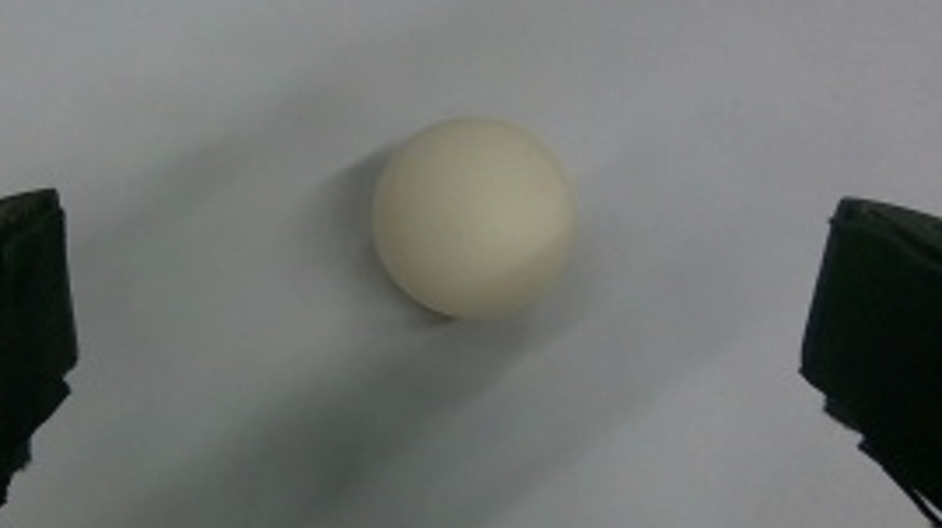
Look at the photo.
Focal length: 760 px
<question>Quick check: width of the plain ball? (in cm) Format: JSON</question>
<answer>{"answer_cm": 3.8}</answer>
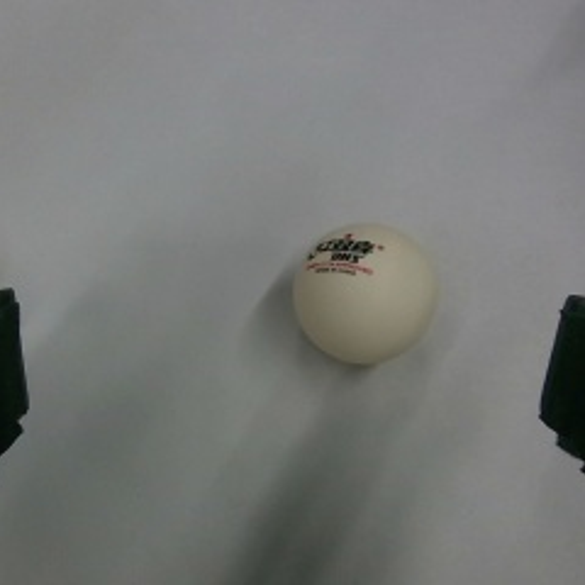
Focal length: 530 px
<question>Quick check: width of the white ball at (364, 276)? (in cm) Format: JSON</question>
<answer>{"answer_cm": 3.6}</answer>
